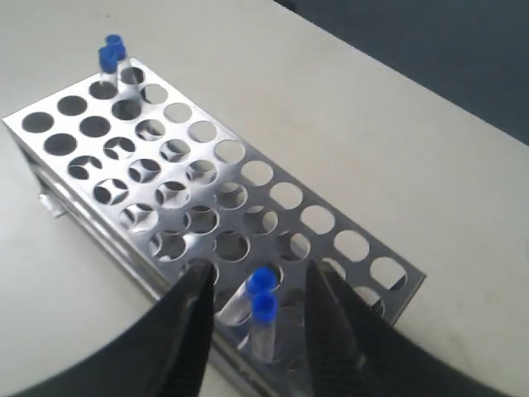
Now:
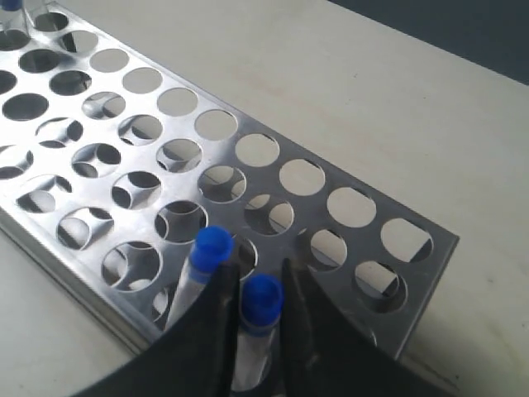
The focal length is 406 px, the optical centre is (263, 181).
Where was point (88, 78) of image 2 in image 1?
[162, 126]
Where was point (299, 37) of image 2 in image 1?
[323, 78]
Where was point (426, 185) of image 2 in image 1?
[417, 220]
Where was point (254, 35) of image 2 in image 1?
[285, 75]
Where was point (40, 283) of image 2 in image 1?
[114, 276]
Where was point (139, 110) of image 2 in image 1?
[200, 156]
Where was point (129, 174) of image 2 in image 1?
[193, 207]
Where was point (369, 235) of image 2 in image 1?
[362, 267]
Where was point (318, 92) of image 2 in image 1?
[335, 131]
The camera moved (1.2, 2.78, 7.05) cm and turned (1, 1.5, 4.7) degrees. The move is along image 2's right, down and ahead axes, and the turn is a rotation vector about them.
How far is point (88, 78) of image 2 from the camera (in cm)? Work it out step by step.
In image 1: (162, 126)
Lens distortion: small
With the camera's turn undone = (162, 126) rotated by (-1, -1.5, -4.7) degrees = (147, 142)
Shift in y = 142 - 78 = 64 px
Pixels from centre = 142 - 181 = -39 px
Depth = (focal length × move down - pixels from centre × move ahead) / shift = (406 × 2.78 - (-39) × 7.05) / 64 = (1128.68 - (-274.95)) / 64 = 1403.63 / 64 = 21.9 cm
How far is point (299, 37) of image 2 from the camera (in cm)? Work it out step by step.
In image 1: (323, 78)
Lens distortion: small
With the camera's turn undone = (323, 78) rotated by (-1, -1.5, -4.7) degrees = (304, 82)
Shift in y = 82 - 37 = 45 px
Pixels from centre = 82 - 181 = -99 px
Depth = (focal length × move down - pixels from centre × move ahead) / shift = (406 × 2.78 - (-99) × 7.05) / 45 = (1128.68 - (-697.95)) / 45 = 1826.63 / 45 = 40.6 cm
